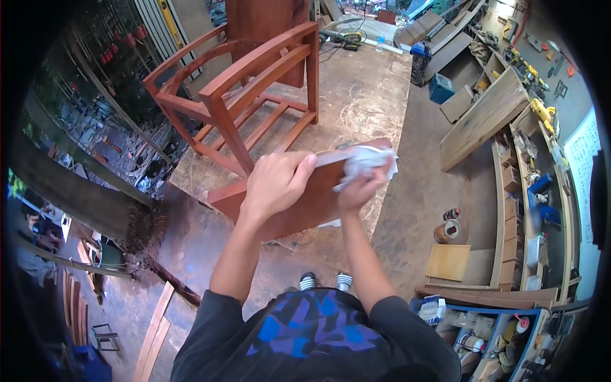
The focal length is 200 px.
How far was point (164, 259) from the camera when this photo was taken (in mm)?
1595

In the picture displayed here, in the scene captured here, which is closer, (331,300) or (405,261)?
(331,300)

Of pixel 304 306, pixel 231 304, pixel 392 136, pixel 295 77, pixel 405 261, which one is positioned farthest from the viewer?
pixel 405 261

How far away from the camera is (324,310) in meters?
0.397

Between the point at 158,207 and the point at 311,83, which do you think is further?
the point at 158,207

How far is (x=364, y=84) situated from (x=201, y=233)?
183.9cm

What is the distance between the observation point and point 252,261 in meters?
0.330

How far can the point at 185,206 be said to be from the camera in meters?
1.818

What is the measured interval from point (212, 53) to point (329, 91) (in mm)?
672

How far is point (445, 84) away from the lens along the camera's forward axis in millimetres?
2001

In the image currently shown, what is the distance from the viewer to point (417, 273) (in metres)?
1.460

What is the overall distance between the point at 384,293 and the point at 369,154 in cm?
29.5

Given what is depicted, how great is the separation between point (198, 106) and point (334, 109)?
717mm

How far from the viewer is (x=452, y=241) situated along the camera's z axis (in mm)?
1432

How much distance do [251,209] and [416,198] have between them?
1.769 meters

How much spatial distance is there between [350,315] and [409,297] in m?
1.394

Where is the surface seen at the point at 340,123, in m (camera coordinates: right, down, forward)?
(0.158, -0.373, 0.892)

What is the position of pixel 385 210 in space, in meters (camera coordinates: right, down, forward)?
(0.678, 0.087, 1.622)

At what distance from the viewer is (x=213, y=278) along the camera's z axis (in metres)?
0.321

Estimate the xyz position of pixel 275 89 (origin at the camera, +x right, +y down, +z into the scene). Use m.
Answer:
(-0.192, -0.653, 1.011)

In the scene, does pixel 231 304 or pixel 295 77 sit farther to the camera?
pixel 295 77

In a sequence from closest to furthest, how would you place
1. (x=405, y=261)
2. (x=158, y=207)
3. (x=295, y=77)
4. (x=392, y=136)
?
(x=295, y=77) → (x=392, y=136) → (x=405, y=261) → (x=158, y=207)

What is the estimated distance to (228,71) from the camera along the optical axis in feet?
1.041
